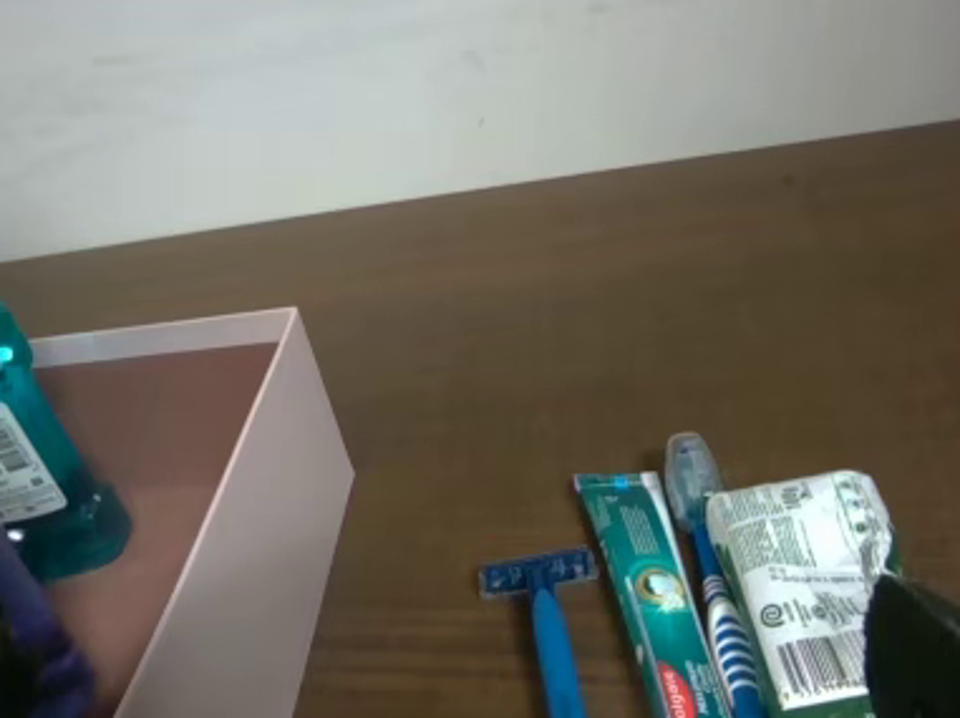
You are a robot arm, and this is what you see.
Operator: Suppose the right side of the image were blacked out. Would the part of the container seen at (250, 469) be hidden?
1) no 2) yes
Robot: 1)
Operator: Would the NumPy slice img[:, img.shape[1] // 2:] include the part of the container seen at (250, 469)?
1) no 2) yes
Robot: 1)
